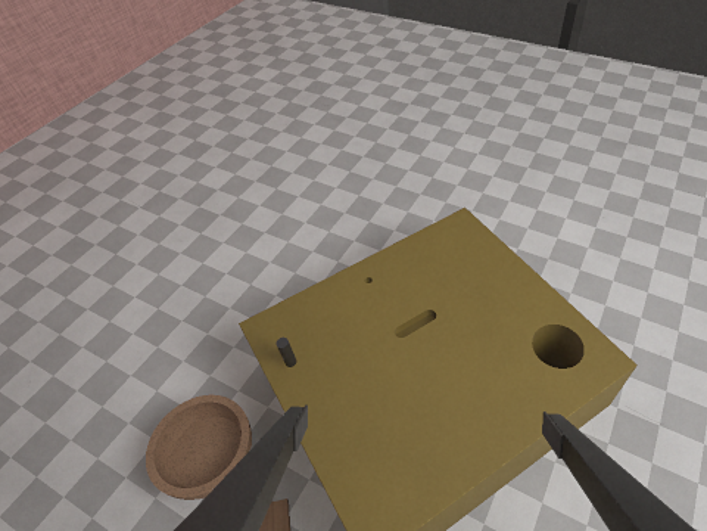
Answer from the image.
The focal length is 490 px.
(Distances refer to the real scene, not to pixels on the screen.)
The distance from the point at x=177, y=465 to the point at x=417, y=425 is 15.8 centimetres.
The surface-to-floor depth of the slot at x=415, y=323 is 0.7 centimetres.
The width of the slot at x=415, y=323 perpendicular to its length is 0.9 centimetres.
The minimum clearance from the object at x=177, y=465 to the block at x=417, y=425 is 2.2 centimetres.
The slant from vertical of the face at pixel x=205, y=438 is 90°.
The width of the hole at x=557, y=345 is 3.0 centimetres.
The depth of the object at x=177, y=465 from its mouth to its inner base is 1.6 centimetres.
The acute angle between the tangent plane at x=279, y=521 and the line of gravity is 90°.
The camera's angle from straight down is 40°.
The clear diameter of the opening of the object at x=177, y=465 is 5.2 centimetres.
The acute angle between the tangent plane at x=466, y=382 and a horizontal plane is 0°.
